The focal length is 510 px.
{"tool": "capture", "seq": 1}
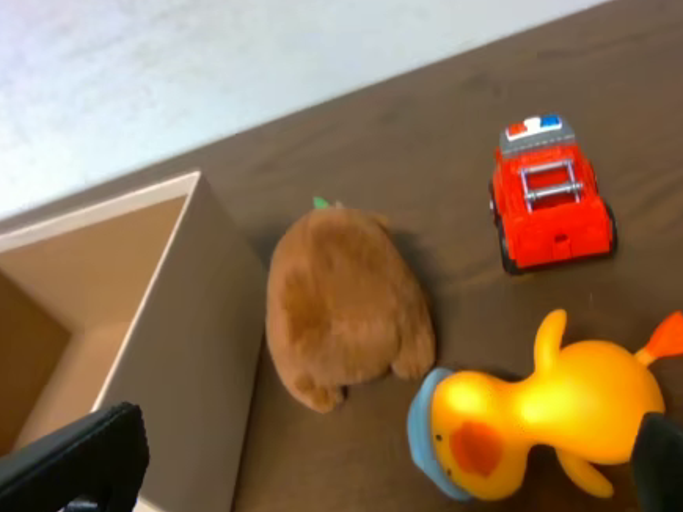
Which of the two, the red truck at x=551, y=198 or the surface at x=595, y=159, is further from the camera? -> surface at x=595, y=159
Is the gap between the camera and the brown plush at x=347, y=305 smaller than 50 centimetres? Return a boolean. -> true
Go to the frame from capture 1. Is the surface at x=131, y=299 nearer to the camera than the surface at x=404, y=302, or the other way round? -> surface at x=404, y=302
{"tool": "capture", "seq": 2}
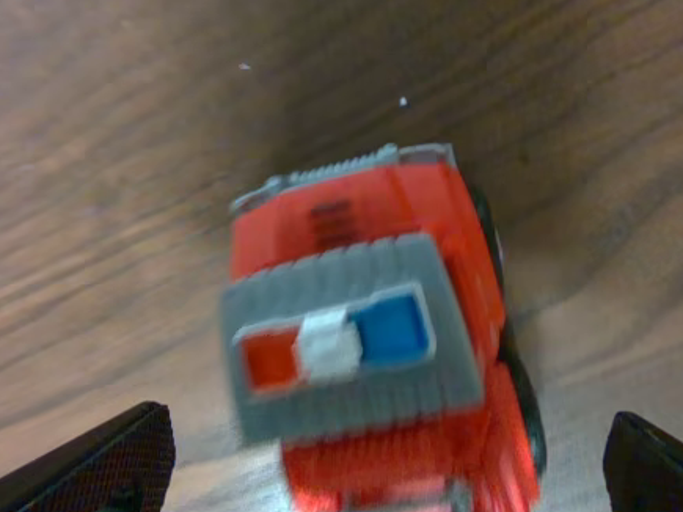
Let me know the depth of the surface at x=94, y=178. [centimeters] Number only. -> 15.8
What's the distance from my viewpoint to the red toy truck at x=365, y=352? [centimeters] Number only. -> 7.7
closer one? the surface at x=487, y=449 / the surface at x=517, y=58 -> surface at x=487, y=449
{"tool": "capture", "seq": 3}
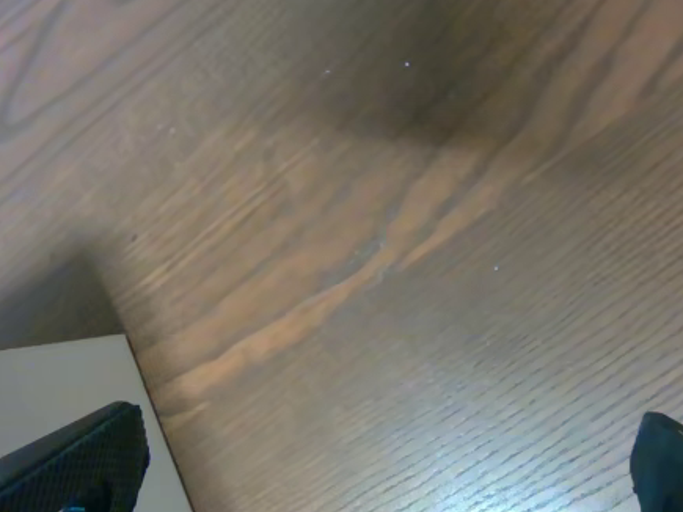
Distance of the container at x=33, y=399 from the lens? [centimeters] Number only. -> 25.3
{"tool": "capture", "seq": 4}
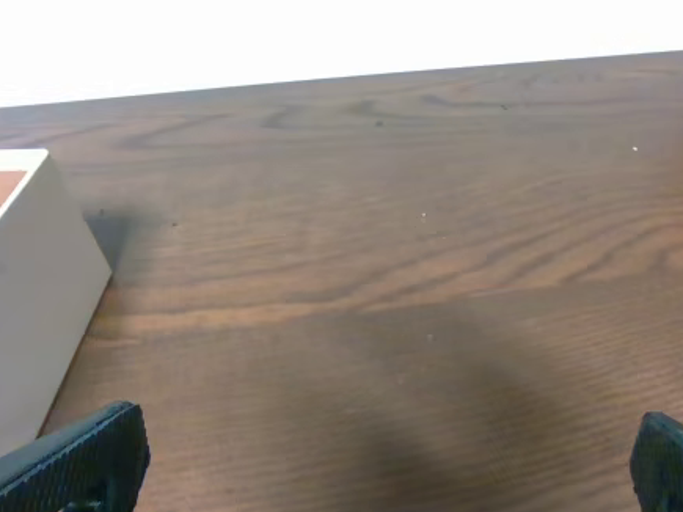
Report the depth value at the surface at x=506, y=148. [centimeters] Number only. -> 46.3
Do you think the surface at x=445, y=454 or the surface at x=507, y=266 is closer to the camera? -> surface at x=445, y=454
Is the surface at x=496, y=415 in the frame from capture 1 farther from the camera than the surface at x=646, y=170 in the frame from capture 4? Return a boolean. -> false
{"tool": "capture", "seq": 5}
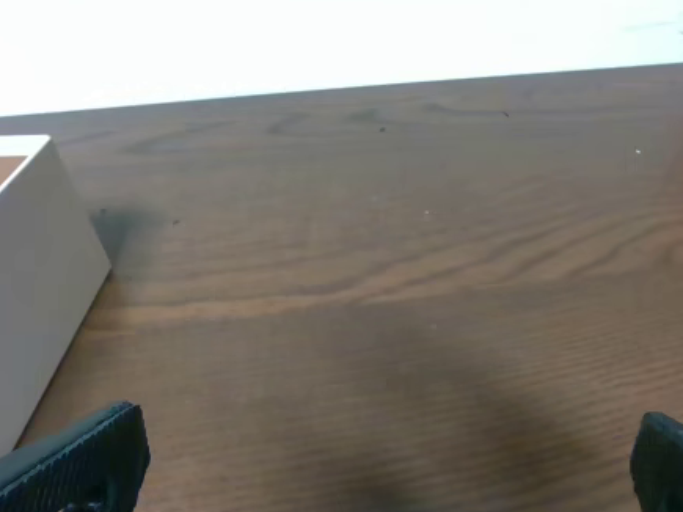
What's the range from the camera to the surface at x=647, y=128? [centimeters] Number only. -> 48.4
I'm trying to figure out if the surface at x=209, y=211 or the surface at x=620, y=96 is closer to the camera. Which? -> surface at x=209, y=211
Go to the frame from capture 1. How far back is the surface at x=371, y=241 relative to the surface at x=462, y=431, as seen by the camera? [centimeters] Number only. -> 6.4
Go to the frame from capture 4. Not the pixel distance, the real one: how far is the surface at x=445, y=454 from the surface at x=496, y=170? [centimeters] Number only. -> 26.5
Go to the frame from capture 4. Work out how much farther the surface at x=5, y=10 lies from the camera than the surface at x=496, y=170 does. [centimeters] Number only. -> 6.8
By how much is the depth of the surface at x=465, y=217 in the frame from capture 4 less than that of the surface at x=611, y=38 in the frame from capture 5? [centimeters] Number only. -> 18.4
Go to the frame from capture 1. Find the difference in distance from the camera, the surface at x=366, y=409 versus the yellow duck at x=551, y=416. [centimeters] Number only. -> 8.2
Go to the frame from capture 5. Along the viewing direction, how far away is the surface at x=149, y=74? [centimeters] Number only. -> 56.3
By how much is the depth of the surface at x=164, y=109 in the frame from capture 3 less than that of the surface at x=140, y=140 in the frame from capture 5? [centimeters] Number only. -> 19.2
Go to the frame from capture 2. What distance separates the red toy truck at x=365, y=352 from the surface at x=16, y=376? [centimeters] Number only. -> 14.2
